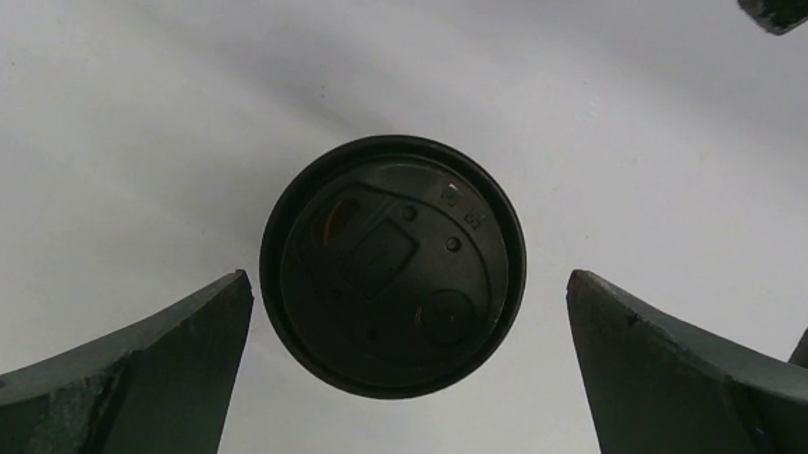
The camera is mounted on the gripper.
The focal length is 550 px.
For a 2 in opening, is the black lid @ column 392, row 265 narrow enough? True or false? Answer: false
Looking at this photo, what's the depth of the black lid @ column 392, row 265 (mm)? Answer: Its depth is about 168 mm.
